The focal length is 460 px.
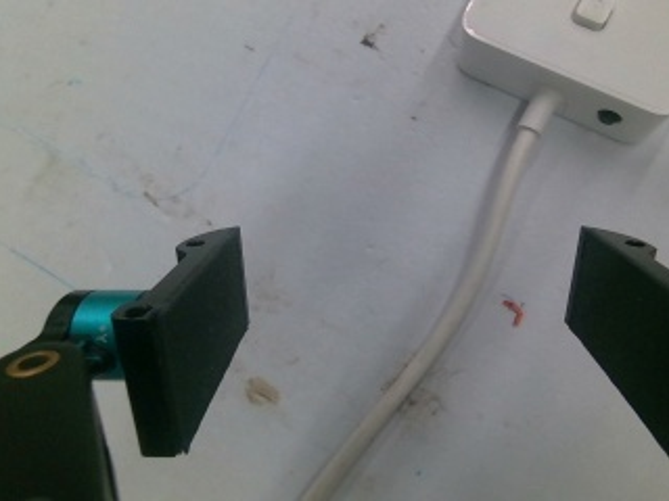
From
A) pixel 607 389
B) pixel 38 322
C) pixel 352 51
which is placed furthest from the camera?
pixel 38 322

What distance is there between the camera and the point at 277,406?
19.5 centimetres

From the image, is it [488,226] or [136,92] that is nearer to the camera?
[488,226]

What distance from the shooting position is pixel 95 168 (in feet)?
0.759

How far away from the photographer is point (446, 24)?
0.653ft

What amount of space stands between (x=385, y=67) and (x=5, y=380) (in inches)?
7.22

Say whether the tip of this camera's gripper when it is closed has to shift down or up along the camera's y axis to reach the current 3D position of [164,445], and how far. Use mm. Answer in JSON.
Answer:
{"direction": "down", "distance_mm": 26}

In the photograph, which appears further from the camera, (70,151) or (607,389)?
(70,151)

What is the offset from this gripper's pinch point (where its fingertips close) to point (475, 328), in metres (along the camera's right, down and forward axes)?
(0.039, 0.024, 0.068)

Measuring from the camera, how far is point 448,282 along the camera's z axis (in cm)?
18.5

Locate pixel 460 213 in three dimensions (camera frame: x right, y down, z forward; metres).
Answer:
(0.053, -0.015, 0.187)

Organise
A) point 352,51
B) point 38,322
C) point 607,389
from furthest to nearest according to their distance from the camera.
point 38,322
point 352,51
point 607,389

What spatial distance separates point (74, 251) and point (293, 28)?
0.151m

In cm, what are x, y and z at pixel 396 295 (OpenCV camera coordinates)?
(2.6, 1.9, 19.0)

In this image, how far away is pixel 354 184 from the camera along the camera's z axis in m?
0.199

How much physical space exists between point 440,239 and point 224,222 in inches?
3.84

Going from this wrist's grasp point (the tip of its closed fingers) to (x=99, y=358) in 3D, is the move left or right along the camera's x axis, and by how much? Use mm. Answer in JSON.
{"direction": "left", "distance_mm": 59}

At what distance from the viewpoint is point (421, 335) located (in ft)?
0.608

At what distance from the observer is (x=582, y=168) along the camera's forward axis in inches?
7.02

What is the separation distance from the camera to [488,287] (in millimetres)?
182

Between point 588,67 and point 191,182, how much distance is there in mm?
173

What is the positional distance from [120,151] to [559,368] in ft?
0.730

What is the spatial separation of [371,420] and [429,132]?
12.4 cm

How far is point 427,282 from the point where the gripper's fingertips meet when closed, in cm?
7.8

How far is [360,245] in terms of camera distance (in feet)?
0.642

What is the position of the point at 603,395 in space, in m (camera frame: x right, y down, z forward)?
(0.104, 0.056, 0.167)

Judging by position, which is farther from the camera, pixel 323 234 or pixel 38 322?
pixel 38 322
